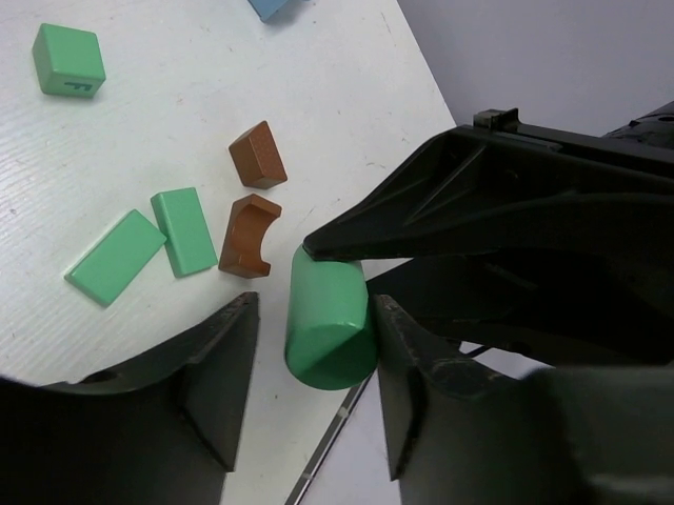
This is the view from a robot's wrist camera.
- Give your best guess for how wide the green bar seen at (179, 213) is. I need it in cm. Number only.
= 2.9
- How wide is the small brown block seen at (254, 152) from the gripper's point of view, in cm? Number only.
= 3.7
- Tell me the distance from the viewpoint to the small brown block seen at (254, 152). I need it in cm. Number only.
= 32.6
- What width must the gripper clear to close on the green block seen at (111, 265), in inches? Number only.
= 1.2
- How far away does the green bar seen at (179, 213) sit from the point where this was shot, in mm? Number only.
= 292
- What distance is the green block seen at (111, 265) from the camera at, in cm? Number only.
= 25.6
